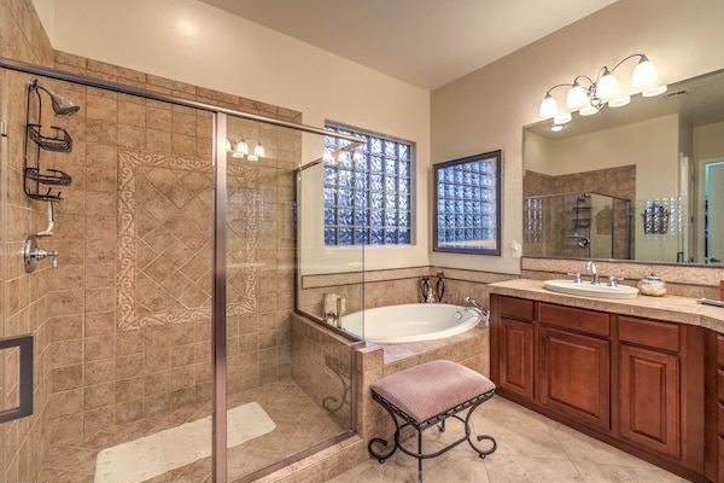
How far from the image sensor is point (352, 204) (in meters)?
2.98

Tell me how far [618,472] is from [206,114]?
343 centimetres

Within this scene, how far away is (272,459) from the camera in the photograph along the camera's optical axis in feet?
5.42

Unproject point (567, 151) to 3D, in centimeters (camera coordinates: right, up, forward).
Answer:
(170, 74, 252)

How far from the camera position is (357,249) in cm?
255

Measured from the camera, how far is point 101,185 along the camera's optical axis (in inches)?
78.2

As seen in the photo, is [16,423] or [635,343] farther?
[635,343]

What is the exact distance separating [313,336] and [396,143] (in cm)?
233

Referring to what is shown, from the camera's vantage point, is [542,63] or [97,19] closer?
[97,19]

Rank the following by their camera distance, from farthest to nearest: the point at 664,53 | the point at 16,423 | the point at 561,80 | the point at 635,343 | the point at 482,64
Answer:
1. the point at 482,64
2. the point at 561,80
3. the point at 664,53
4. the point at 635,343
5. the point at 16,423

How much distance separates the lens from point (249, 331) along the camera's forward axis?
7.88ft

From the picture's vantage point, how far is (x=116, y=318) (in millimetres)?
2050

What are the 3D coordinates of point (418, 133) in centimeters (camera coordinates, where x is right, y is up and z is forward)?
(65, 124, 355)

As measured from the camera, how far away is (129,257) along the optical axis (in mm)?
2086

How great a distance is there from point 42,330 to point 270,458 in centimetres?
145

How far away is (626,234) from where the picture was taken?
7.17 feet

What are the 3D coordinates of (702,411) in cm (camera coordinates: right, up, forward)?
(171, -85, 150)

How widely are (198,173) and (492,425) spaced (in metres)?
2.75

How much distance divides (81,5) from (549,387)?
3.90 meters

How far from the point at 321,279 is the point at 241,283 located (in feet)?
2.05

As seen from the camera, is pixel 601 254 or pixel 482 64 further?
pixel 482 64

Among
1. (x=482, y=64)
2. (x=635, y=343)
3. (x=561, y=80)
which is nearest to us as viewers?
(x=635, y=343)

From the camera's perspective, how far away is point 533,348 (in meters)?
2.17
